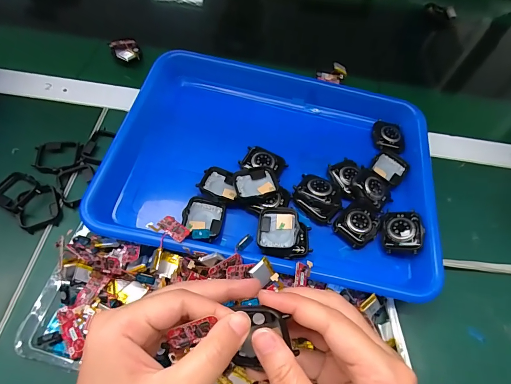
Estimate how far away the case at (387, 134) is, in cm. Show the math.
Edges: (380, 120), (380, 150)
Real size ≈ 3.6 cm
Size in pixels = 150 - 120 = 30 px
Focal length ≈ 330 px
Depth = focal length × real size / size in pixels = 330 × 3.6 / 30 = 39.6 cm
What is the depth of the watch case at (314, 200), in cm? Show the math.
Edges: (294, 186), (335, 216)
Real size ≈ 5.0 cm
Size in pixels = √((335 - 294)² + (216 - 186)²) = 51 px
Depth = focal length × real size / size in pixels = 330 × 5.0 / 51 = 32.4 cm
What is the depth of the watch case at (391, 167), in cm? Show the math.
Edges: (375, 155), (404, 177)
Real size ≈ 4.0 cm
Size in pixels = √((404 - 375)² + (177 - 155)²) = 36 px
Depth = focal length × real size / size in pixels = 330 × 4.0 / 36 = 36.7 cm
